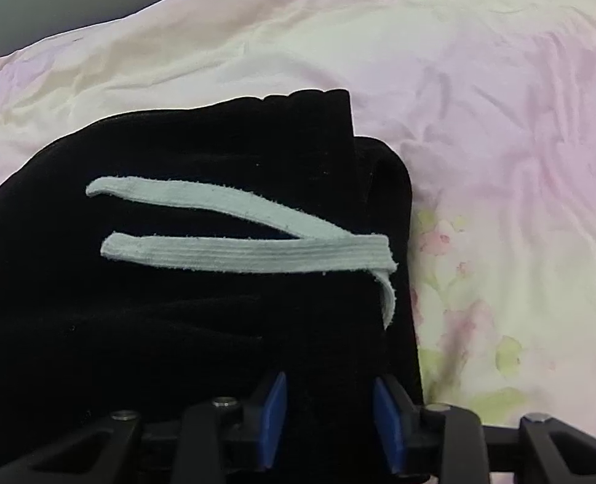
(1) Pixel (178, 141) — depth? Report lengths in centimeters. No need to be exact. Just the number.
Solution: 23
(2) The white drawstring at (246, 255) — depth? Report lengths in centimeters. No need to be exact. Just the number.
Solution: 17
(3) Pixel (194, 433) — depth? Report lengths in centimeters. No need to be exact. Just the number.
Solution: 8
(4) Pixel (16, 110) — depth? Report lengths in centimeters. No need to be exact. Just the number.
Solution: 54
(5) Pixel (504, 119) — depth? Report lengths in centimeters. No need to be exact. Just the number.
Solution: 32
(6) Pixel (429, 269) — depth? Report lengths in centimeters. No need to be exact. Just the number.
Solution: 23
